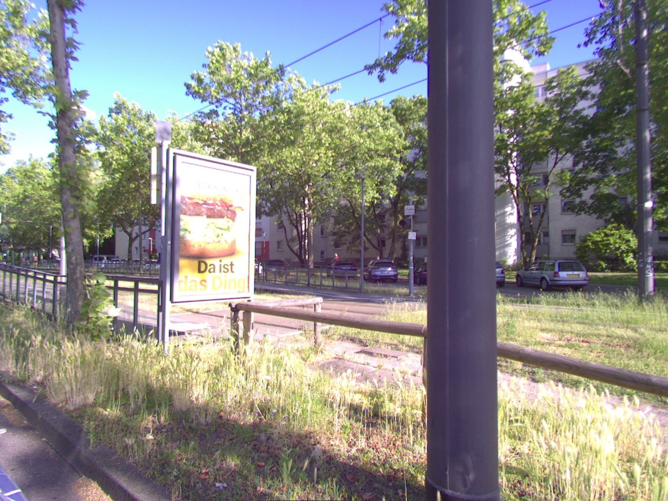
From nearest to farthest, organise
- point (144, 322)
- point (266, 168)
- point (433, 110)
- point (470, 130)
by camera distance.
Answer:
1. point (470, 130)
2. point (433, 110)
3. point (144, 322)
4. point (266, 168)

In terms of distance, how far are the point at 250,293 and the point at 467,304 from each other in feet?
28.2

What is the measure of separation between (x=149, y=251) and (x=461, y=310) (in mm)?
74809

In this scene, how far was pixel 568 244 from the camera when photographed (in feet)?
129

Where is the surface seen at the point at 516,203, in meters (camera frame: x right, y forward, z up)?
(16.41, 38.69, 4.10)

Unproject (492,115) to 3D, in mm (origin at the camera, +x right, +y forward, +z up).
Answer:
(730, 1981, 610)

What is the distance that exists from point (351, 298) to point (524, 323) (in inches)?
275

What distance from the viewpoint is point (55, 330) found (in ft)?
21.8

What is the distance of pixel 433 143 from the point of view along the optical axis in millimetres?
2111

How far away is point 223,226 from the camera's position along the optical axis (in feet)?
19.0

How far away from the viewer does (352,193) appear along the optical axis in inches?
1340

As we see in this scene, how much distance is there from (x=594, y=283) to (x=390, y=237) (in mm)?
22288

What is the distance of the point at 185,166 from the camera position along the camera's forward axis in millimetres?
5359

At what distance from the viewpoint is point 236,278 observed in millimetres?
5954

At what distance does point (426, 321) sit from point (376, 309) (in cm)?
323

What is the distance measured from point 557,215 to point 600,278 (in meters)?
13.6

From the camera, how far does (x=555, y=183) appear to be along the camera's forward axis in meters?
33.5

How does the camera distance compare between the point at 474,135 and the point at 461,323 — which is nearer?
the point at 474,135

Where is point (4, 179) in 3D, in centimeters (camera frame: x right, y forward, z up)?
(-5365, 6458, 1124)

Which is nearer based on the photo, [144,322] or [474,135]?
[474,135]

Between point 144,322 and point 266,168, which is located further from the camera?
point 266,168

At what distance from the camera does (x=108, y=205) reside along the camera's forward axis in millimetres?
40500

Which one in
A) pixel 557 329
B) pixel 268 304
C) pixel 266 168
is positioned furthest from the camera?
pixel 266 168
